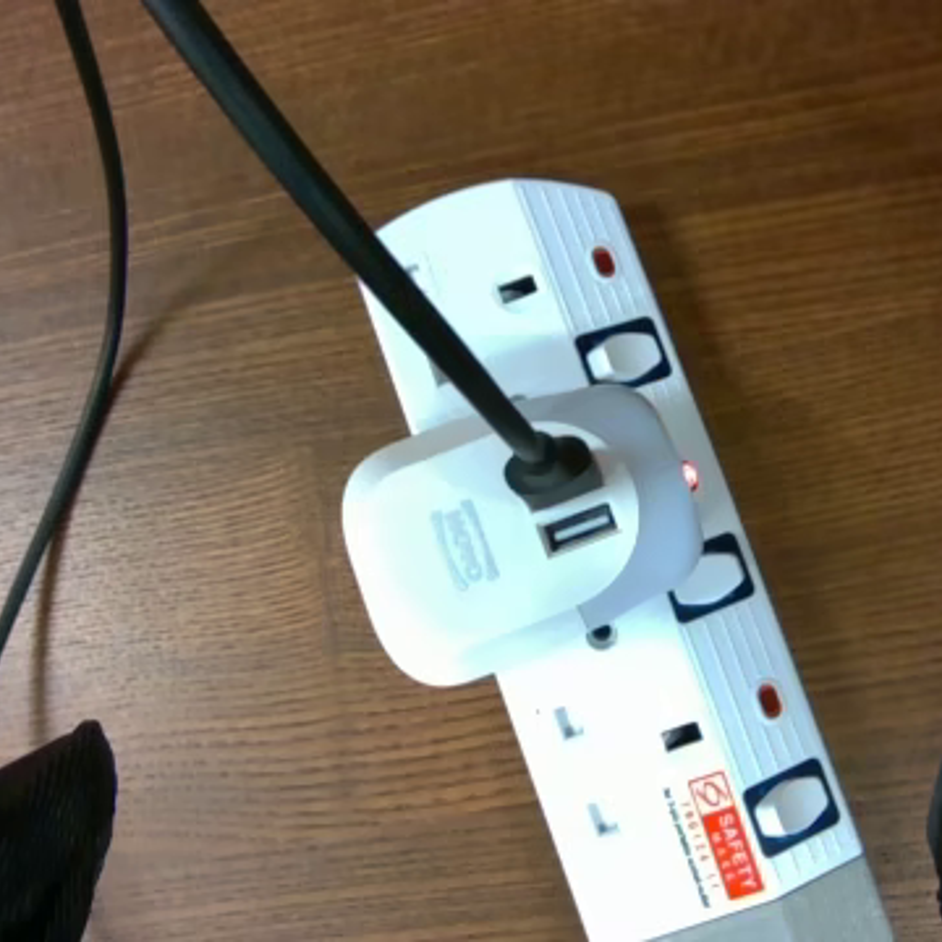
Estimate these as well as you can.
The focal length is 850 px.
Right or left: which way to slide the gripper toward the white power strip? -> Confirmed: right.
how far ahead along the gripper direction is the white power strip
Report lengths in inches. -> I'd say 2.6 inches.
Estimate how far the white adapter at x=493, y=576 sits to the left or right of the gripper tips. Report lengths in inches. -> Around 0.2 inches left.
